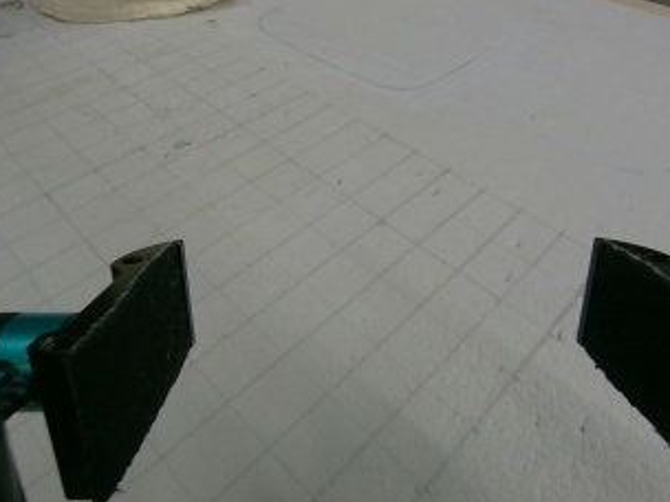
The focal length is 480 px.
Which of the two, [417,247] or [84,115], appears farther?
[84,115]

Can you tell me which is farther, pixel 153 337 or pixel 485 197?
pixel 485 197

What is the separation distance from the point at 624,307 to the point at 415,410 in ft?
0.256

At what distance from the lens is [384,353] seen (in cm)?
16.1

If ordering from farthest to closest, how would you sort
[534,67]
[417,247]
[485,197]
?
[534,67], [485,197], [417,247]

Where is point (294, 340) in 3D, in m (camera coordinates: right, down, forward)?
(-0.014, 0.030, 0.164)

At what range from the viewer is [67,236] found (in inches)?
7.71

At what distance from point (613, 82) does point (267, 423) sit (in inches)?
10.93

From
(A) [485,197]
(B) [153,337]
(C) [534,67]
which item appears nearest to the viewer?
(B) [153,337]

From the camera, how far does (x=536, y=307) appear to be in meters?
0.175

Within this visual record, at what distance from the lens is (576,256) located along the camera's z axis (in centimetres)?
19.2

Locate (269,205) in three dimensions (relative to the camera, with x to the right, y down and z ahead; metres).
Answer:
(-0.028, -0.020, 0.208)

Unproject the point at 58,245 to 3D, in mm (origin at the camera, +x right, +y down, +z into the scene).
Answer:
(-112, -2, 193)

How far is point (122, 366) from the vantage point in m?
0.073

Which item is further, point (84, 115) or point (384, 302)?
point (84, 115)

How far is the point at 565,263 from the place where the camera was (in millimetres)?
189

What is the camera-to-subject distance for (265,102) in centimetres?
26.4

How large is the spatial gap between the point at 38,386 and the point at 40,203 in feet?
0.584

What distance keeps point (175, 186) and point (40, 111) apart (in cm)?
10.8

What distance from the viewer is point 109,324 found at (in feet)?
0.230

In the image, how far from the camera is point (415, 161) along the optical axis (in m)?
0.231

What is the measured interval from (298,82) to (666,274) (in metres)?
0.237

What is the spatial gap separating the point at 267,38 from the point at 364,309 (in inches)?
8.83
